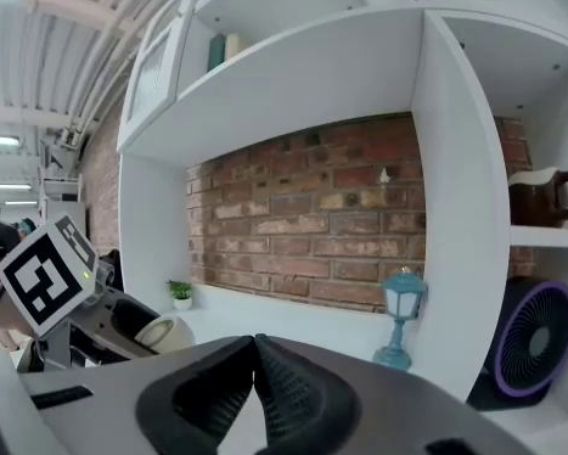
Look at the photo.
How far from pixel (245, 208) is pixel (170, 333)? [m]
Roughly 0.496 metres.
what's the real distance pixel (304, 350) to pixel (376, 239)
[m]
Looks like 0.435 metres.
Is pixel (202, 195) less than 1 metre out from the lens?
Yes
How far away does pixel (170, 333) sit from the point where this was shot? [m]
Roughly 0.154 metres from the viewpoint.
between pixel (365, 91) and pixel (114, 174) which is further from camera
pixel (114, 174)
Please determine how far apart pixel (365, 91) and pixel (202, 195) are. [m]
About 0.644 metres apart.
